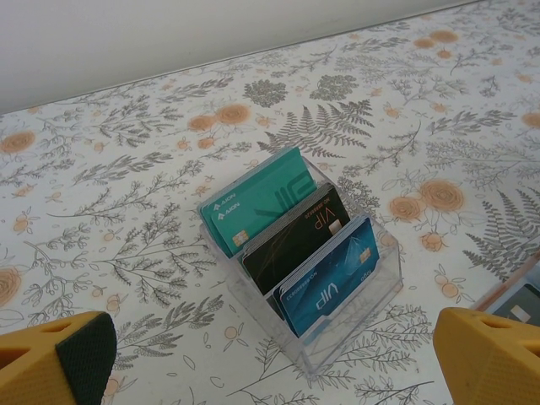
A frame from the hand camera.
- closest between point (x=480, y=157) and the black card at pixel (x=295, y=240): the black card at pixel (x=295, y=240)
- closest between the teal card at pixel (x=253, y=202) and point (x=256, y=22): the teal card at pixel (x=253, y=202)
- closest between point (x=84, y=387) and point (x=449, y=294): point (x=84, y=387)
- closest between the blue card at pixel (x=329, y=274) and point (x=488, y=169): the blue card at pixel (x=329, y=274)
